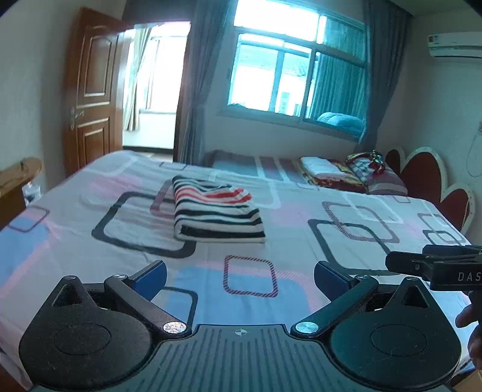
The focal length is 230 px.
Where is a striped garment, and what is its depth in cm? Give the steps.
Location: (215, 211)
Opposite edges: (175, 207), (259, 211)
Span in the image = √((259 - 175)² + (211 - 207)²) = 84 px
Physical span ≈ 21.7 cm
Depth = focal length × physical span / span in the image = 230 × 21.7 / 84 = 59.4 cm
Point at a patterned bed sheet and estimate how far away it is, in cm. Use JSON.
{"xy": [301, 211], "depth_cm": 76.0}
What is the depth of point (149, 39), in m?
2.677
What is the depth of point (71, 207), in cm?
48.6
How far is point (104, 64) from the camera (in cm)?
152.0
